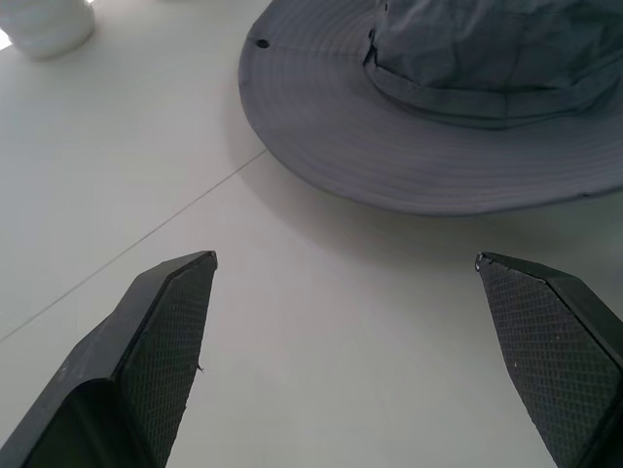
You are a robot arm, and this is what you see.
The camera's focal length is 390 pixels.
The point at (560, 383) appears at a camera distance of 6.9 cm.
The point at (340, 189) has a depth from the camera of 19.1 cm.
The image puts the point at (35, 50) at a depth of 38.9 cm.
